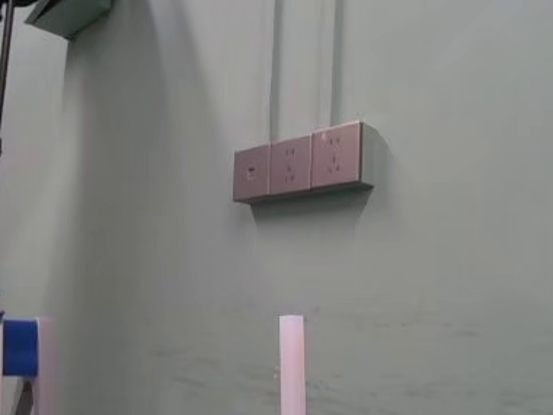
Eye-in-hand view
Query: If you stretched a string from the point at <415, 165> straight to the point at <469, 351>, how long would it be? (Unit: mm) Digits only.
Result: 254
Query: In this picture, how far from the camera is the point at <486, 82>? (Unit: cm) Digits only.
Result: 73.5
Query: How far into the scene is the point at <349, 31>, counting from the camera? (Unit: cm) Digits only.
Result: 90.5
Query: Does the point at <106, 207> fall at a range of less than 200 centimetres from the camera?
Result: yes
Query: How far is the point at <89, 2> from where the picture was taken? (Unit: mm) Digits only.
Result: 1451
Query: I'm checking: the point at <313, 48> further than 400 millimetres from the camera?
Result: yes
